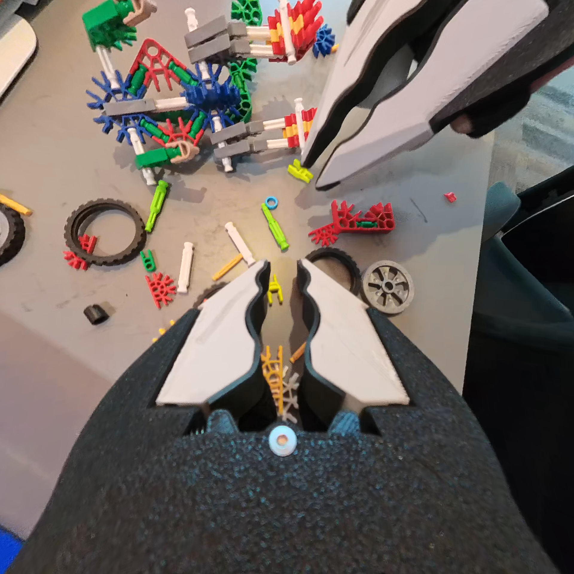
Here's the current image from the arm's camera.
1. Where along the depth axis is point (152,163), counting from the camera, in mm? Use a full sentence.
In camera coordinates, point (152,163) has a depth of 148 mm.
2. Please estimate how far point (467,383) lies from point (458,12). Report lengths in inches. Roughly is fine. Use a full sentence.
Measured point to point, point (467,383) and point (458,12) are 8 in apart.
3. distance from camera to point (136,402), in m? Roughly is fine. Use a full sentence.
Point (136,402) lies at roughly 0.06 m from the camera.
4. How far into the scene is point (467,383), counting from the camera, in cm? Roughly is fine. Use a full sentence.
The z-distance from the camera to point (467,383) is 19 cm.
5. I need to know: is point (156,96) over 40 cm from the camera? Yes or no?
no
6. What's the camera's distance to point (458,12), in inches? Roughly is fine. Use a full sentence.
From the lens, point (458,12) is about 4 in away.
